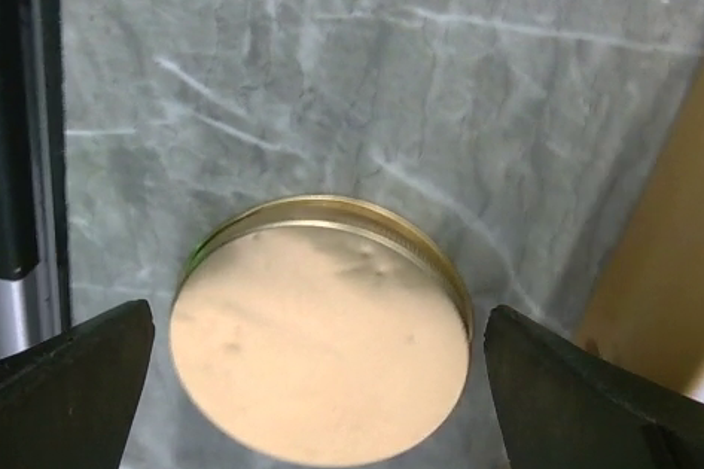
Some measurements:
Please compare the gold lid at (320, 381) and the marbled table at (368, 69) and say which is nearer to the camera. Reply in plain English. For the gold lid at (320, 381) versus the marbled table at (368, 69), closer to the camera is the marbled table.
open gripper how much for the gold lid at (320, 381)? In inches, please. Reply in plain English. The span of the gold lid at (320, 381) from edge to edge is 3.1 inches.
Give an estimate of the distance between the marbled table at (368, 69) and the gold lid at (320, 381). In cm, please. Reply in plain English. The segment joining the marbled table at (368, 69) and the gold lid at (320, 381) has a length of 8.4 centimetres.
